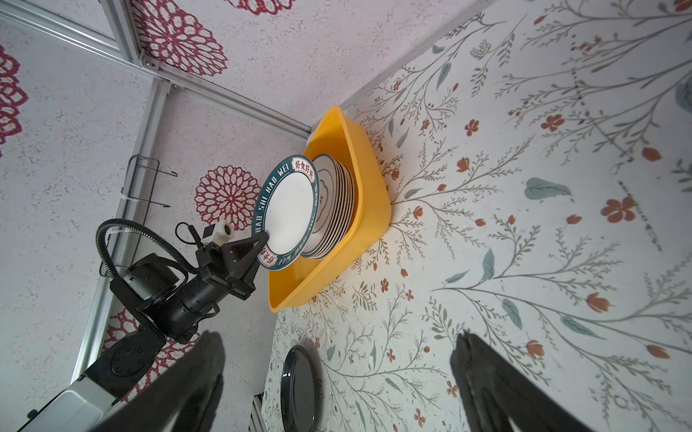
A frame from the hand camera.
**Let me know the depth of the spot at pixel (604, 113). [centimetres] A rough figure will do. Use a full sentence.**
The distance between the lens and the spot at pixel (604, 113) is 18cm.

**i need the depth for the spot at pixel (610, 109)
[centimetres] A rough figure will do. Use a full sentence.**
The estimated depth of the spot at pixel (610, 109) from the camera is 18cm.

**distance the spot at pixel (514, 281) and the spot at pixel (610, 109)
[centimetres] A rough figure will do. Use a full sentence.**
Between the spot at pixel (514, 281) and the spot at pixel (610, 109), the distance is 14cm.

